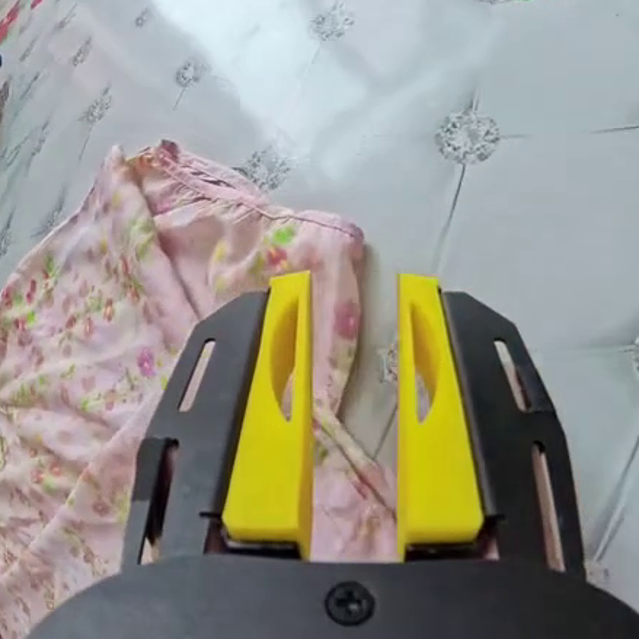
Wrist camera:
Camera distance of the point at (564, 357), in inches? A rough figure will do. Around 6 inches
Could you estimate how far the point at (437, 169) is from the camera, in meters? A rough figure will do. Around 0.20 meters
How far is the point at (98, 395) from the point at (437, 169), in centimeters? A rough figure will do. Around 27 centimeters
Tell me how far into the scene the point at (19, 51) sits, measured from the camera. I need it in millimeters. Around 496 millimeters
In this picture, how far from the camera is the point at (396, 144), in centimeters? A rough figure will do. Around 21 centimeters
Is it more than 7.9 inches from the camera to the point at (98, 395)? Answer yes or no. Yes
